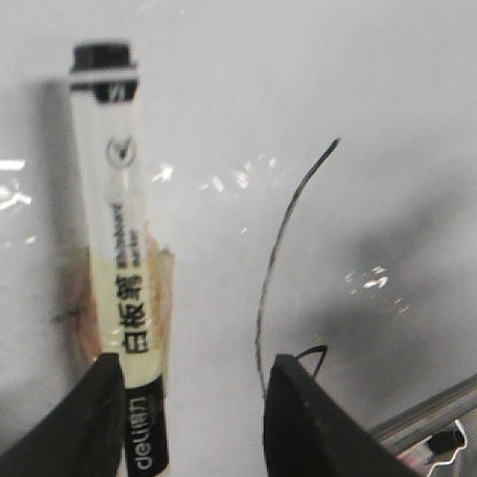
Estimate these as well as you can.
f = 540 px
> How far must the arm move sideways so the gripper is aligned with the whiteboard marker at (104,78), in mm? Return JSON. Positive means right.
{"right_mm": -20}
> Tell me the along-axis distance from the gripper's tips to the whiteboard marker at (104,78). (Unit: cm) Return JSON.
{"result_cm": 2.4}
